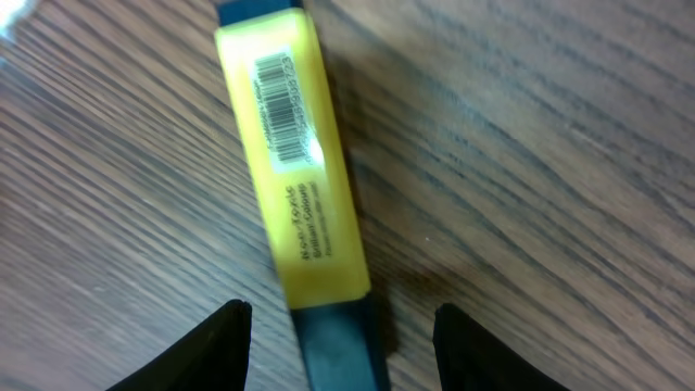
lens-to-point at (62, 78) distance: 11 centimeters
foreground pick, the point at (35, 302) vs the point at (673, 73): the point at (673, 73)
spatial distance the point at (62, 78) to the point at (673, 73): 17 centimeters
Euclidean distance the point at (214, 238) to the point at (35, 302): 7 centimeters
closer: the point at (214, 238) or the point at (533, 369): the point at (533, 369)
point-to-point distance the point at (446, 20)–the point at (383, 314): 9 centimeters
